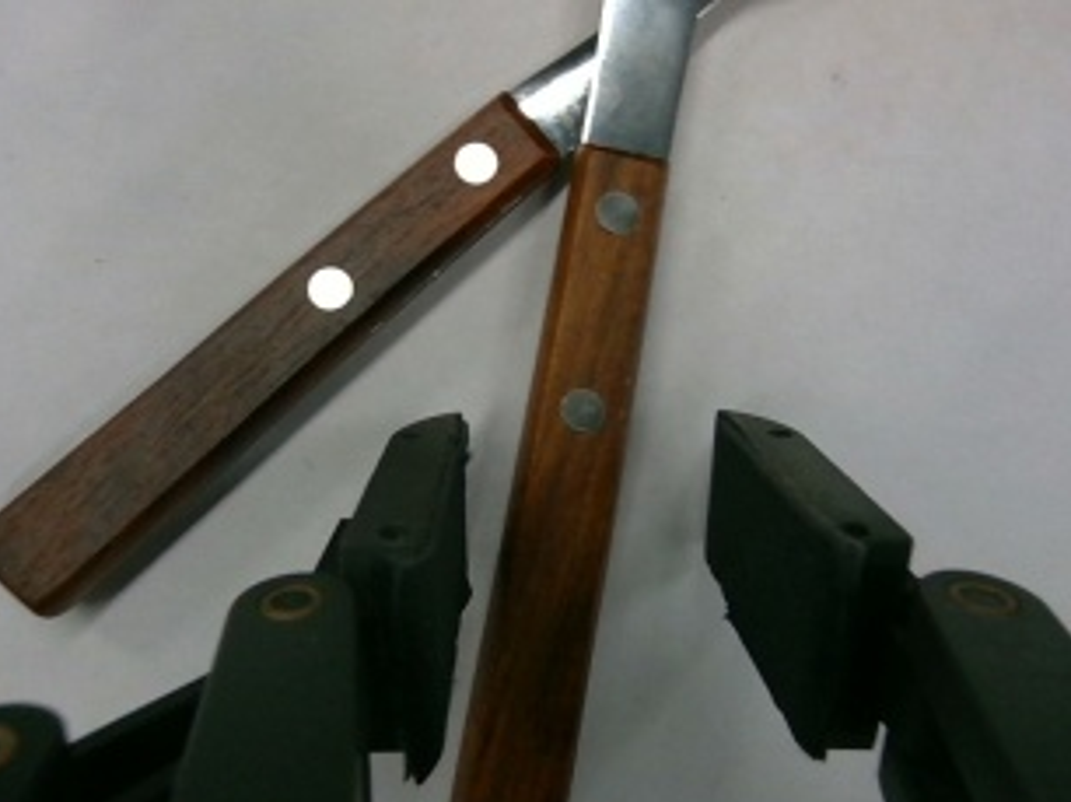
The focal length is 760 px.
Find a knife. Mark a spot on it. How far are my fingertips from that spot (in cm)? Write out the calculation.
Where the fingertips would meet: pixel (592, 471), depth ≈ 11.4 cm
Knife: pixel (516, 768), depth ≈ 10.4 cm
Ahead = object depth − fingertip depth = 10.4 − 11.4 = -1.0 cm
Right of the fingertips ≈ -1.1 cm
Down from the fingertips ≈ 4.0 cm
Total distance = √(ahead² + right² + down²) = √((-1.0)² + (-1.1)² + 4.0²) = 4.3 cm
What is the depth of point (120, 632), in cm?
11.2
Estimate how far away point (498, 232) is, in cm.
11.5
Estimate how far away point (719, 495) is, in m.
0.098
